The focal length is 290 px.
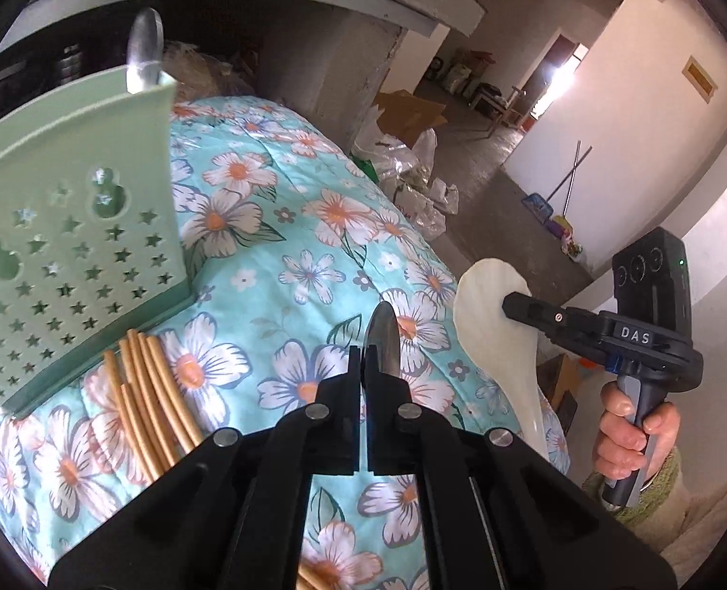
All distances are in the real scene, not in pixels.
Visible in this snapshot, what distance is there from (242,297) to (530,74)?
4675 millimetres

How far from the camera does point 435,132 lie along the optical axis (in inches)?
78.21

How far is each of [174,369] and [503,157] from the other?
9.956 feet

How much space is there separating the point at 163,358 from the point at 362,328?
135 mm

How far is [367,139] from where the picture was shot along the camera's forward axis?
63.7 cm

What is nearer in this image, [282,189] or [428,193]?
[282,189]

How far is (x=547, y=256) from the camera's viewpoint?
1.628 meters

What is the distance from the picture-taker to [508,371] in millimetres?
169

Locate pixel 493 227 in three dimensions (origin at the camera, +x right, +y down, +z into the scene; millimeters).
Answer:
(722, -368, 1483)

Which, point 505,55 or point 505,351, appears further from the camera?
point 505,55

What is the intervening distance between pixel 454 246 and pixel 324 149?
1.018m

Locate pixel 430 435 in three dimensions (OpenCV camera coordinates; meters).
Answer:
(0.017, 0.036, 0.066)

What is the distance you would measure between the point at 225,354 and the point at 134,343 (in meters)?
0.060

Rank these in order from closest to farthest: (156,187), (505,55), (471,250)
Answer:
(156,187), (471,250), (505,55)

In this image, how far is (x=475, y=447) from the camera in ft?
0.220

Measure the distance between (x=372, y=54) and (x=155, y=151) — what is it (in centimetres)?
44.0

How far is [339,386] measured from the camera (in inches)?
3.65

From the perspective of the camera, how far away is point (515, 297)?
0.576 feet

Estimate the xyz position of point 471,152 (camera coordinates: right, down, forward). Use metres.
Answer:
(0.884, -1.152, 2.057)

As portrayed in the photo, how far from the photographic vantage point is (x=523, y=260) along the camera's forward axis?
1445 millimetres

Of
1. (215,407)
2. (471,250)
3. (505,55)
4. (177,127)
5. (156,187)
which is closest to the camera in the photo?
(156,187)

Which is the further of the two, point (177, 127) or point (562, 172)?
point (562, 172)

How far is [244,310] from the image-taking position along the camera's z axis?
6.90 inches
